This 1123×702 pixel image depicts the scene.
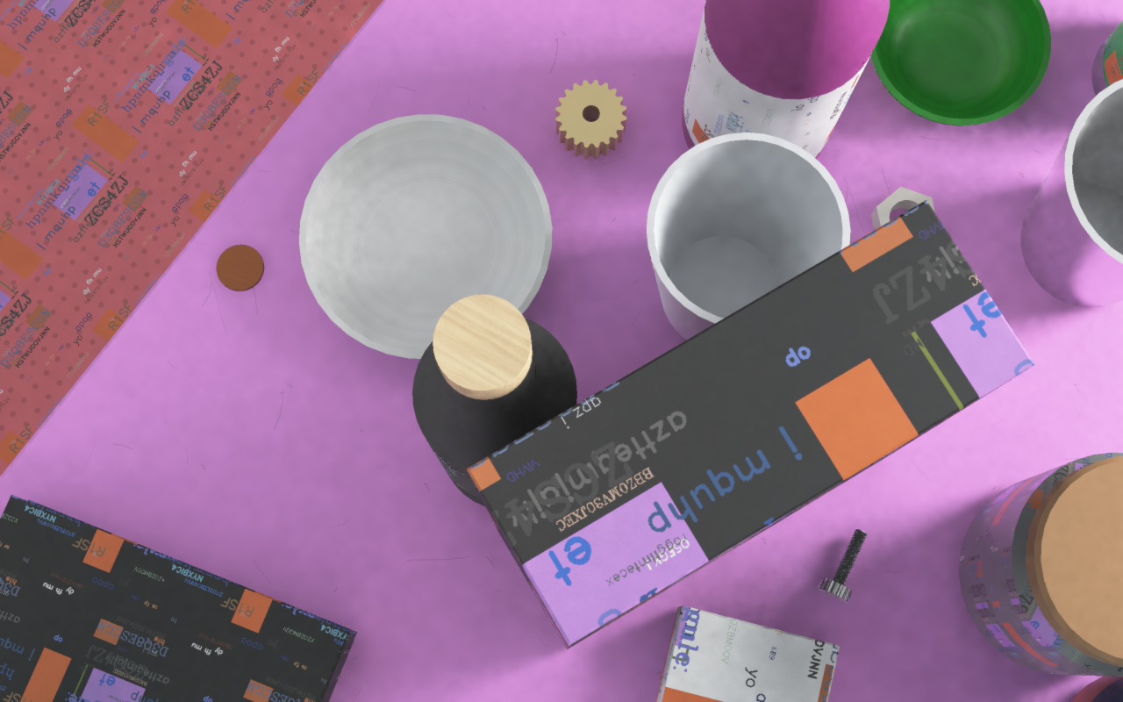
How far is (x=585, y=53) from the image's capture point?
74.3 centimetres

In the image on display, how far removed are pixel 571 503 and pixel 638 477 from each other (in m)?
0.022

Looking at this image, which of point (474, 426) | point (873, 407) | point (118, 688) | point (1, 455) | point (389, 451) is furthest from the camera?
point (1, 455)

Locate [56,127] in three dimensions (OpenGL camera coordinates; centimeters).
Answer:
(-54.4, 24.1, -169.7)

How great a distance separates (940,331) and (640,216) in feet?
0.853

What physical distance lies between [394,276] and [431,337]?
0.117 feet

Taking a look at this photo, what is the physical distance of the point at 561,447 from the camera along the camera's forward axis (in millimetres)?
480

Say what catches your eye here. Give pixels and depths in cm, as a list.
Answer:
- coin (239, 268): 72.1 cm
- bottle (487, 383): 47.9 cm

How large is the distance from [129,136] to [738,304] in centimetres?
114.0

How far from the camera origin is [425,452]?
707 millimetres

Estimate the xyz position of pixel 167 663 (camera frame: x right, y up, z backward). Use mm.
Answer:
(-167, -132, -667)

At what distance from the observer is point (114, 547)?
67.6cm

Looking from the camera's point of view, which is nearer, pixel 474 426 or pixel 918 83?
pixel 474 426

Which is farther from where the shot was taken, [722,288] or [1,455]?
[1,455]

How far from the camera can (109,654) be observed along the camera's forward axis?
66.7cm

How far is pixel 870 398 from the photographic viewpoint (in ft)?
1.585

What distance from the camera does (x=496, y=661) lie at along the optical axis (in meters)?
0.689

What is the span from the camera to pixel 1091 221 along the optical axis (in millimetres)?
723
